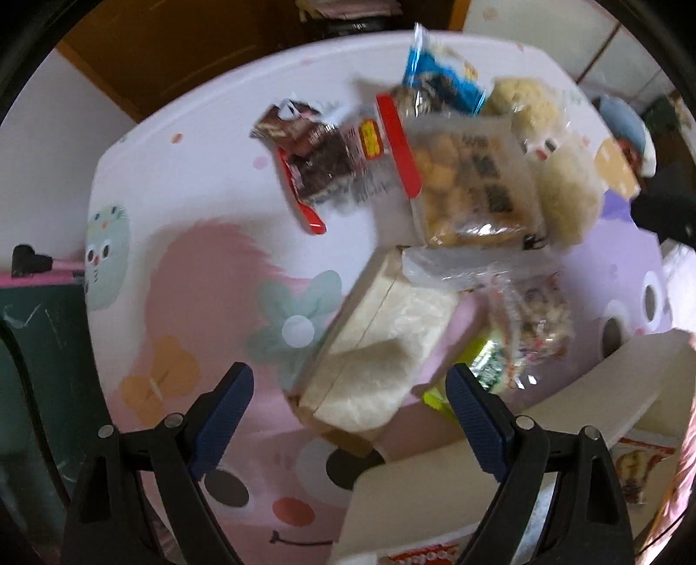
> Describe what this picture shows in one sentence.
Two dark gripper fingers reach over a table with a colourful cartoon print, on which lie several wrapped snacks and a pale rectangular item, with an open white box at the lower right.
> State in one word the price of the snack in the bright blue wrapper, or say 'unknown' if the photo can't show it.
Unknown
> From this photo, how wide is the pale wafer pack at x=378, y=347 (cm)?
About 5.9 cm
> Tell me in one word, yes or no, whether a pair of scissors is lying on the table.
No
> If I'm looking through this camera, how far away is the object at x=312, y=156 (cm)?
About 15.4 cm
